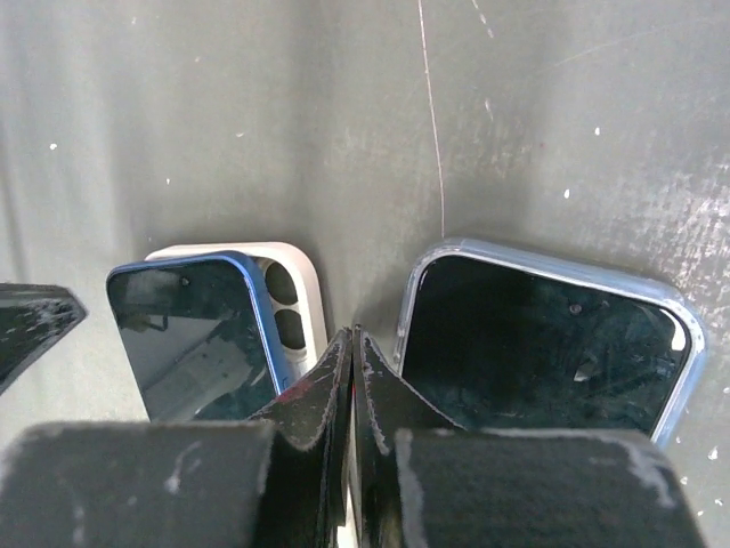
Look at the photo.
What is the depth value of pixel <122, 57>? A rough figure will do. 16cm
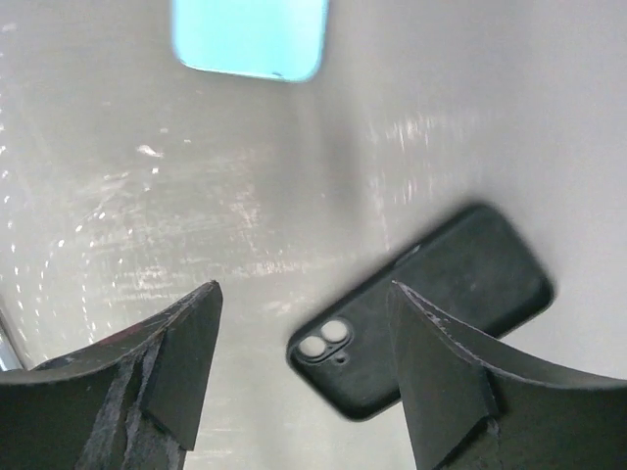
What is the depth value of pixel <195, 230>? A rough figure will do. 22cm
